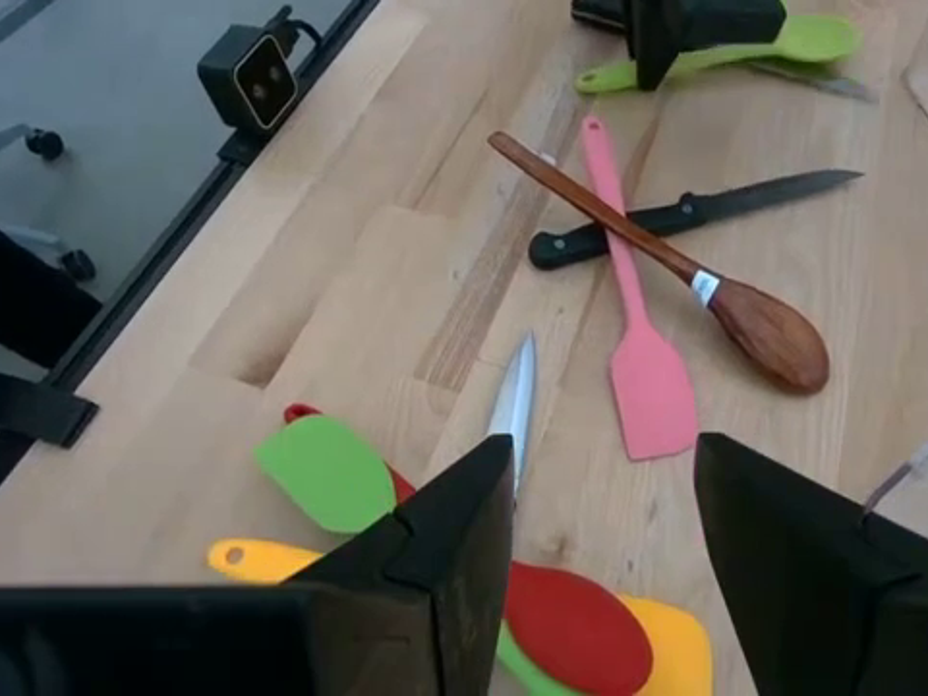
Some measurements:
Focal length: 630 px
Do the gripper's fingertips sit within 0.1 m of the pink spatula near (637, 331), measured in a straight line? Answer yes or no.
no
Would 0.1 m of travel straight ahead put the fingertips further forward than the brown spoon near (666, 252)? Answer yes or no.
no
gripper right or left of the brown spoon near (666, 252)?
left
